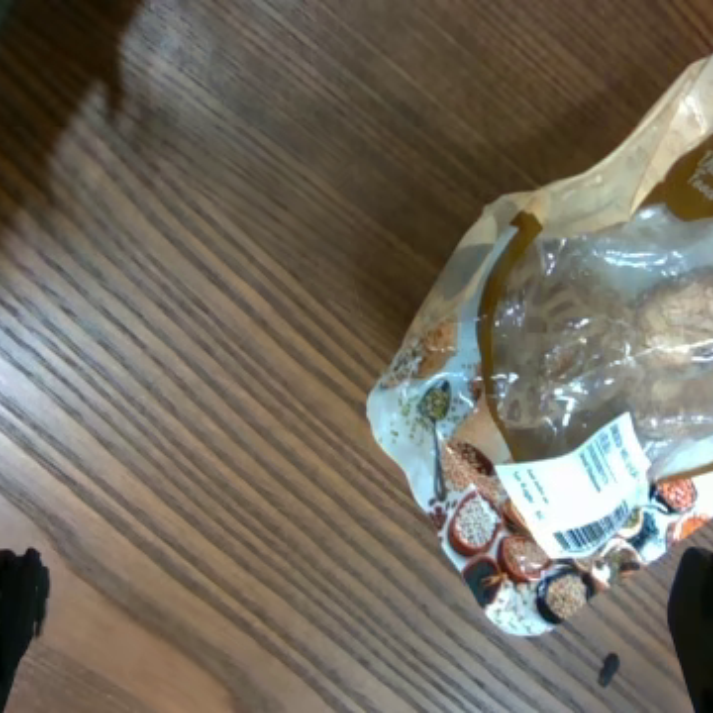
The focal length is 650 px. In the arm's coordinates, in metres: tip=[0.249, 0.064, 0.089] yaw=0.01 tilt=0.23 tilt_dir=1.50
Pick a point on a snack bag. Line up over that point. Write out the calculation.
Snack bag: at (692, 304)
Going straight down, the gripper lands at: (345, 391)
Offset right in the image ~ 0.085 m
Offset up in the image ~ 0.032 m
Image right, in the arm's axes = (cos(yaw), sin(yaw)) = (cos(0.01), sin(0.01)) = (1.000, 0.010)
Image up, in the arm's axes = (-sin(yaw), cos(yaw)) = (-0.010, 1.000)
Move = offset right * image right + offset up * image up = 0.085 * (1.000, 0.010) + 0.032 * (-0.010, 1.000) = (0.085, 0.033) m
Goal = tip + move = (0.249, 0.064) + (0.085, 0.033) = (0.334, 0.097) m
Distance to move = sqrt(0.085**2 + 0.033**2) = 0.091 m
Lined up to begin with (within 0.02 m)? 0.091 >= 0.02, so no
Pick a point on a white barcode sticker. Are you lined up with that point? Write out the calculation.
White barcode sticker: at (577, 492)
Going straight down, the gripper lands at: (345, 391)
Offset right in the image ~ 0.064 m
Offset up in the image ~ -0.022 m
Image right, in the arm's axes = (cos(yaw), sin(yaw)) = (cos(0.01), sin(0.01)) = (1.000, 0.010)
Image up, in the arm's axes = (-sin(yaw), cos(yaw)) = (-0.010, 1.000)
Move = offset right * image right + offset up * image up = 0.064 * (1.000, 0.010) + (-0.022) * (-0.010, 1.000) = (0.064, -0.021) m
Goal = tip + move = (0.249, 0.064) + (0.064, -0.021) = (0.313, 0.043) m
Distance to move = sqrt(0.064**2 + (-0.021)**2) = 0.067 m
Lined up (within 0.02 m)? 0.067 >= 0.02, so no
